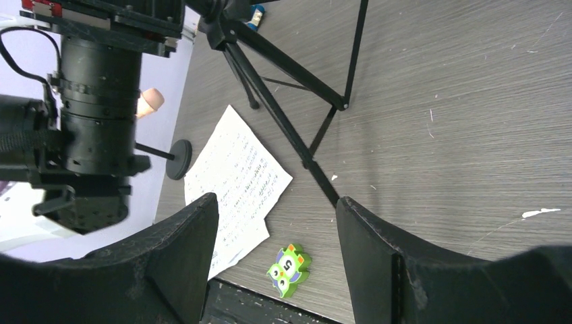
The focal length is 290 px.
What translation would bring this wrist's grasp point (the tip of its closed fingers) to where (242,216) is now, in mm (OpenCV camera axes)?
(-72, 77, 398)

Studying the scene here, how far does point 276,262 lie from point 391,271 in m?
0.39

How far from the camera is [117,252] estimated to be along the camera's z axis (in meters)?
0.07

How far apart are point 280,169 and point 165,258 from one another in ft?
1.39

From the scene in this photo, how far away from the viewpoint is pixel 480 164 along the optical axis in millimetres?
306

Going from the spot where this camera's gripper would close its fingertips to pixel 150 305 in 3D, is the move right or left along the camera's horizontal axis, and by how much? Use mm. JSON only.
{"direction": "left", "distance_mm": 30}

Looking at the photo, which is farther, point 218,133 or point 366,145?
point 218,133

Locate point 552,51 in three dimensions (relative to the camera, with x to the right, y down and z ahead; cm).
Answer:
(26.9, -11.3, 28.7)

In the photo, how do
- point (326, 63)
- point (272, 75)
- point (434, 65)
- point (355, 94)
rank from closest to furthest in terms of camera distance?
point (434, 65), point (355, 94), point (326, 63), point (272, 75)

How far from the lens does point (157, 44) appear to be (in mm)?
219

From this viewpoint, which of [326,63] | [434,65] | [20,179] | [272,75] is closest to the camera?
[20,179]

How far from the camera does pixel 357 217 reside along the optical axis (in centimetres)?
11.0

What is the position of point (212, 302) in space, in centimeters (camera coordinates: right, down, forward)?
(-13.3, 25.9, 54.8)

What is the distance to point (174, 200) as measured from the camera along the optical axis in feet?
2.48

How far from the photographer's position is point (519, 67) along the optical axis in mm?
303

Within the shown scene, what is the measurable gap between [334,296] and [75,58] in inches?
14.79

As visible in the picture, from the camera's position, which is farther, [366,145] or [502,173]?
[366,145]

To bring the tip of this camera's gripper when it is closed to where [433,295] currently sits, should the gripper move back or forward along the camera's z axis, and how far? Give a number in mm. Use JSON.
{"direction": "back", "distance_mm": 94}

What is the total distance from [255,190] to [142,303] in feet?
1.55

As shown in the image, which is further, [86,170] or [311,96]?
[311,96]

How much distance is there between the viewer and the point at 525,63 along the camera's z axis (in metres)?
0.30

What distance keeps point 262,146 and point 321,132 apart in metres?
0.14

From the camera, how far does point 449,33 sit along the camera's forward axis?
36.4 cm

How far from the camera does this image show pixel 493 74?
318mm

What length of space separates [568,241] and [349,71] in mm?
330

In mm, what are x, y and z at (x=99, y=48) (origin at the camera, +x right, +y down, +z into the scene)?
(-133, -85, 209)

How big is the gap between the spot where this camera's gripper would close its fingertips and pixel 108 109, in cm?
16.4
